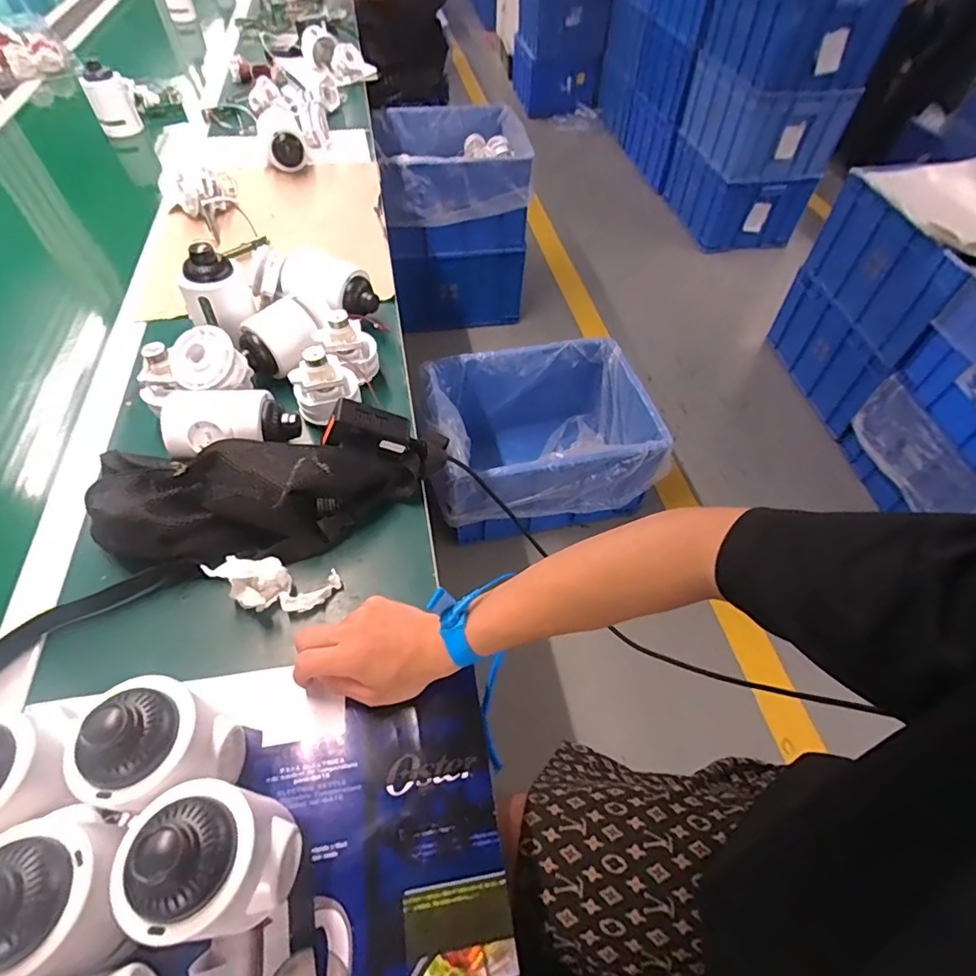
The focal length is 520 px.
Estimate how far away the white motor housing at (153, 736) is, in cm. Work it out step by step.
Opposite edges: (64, 748), (245, 746)
Physical size ≈ 12.4 cm
Size in pixels = √((245 - 64)² + (748 - 746)²) = 181 px
Depth = focal length × physical size / size in pixels = 520 × 12.4 / 181 = 35.6 cm
